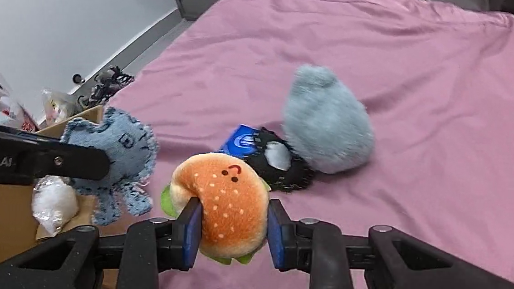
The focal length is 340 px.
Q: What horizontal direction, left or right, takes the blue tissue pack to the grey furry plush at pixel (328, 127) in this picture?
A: right
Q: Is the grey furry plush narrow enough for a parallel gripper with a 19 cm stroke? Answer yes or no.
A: yes
